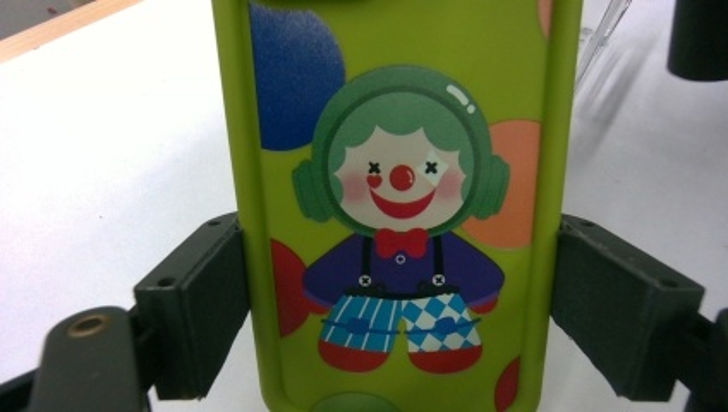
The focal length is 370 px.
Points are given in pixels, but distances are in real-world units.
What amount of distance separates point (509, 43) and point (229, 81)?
0.058m

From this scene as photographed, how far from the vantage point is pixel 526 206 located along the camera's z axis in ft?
0.269

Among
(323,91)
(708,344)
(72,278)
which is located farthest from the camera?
(72,278)

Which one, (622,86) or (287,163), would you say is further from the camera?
(622,86)

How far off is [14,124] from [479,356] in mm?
310

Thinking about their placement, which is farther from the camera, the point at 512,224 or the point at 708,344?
the point at 512,224

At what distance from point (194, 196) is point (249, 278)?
0.434 feet

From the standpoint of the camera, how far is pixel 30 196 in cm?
20.5

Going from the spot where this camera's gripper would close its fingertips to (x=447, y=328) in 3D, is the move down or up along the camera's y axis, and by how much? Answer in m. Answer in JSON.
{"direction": "down", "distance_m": 0.021}

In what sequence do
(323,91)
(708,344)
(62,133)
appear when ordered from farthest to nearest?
(62,133) → (323,91) → (708,344)

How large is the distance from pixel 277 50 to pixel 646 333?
85 millimetres

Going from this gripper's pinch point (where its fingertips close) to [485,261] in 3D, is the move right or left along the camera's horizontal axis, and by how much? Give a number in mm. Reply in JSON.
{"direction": "right", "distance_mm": 18}

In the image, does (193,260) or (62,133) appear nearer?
(193,260)

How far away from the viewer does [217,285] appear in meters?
0.074

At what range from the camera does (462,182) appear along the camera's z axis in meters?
0.081

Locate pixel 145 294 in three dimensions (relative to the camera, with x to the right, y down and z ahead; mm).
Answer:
(-36, 15, 62)

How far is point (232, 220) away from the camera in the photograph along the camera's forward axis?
0.087 m

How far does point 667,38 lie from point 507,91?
28.2 cm

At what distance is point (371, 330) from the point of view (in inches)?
3.44

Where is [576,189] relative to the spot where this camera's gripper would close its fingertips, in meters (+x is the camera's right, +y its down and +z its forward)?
(0.101, -0.016, 0.079)

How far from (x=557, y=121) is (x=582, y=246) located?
2.7cm

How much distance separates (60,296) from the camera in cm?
17.0

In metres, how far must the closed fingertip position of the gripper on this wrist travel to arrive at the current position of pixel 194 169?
0.148

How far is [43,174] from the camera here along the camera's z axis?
0.214 meters

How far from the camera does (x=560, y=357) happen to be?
146 millimetres

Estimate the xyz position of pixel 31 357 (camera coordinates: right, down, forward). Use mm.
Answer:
(-138, 63, 154)

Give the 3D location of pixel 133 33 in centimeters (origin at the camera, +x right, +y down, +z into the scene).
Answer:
(-18.8, -14.1, 30.0)
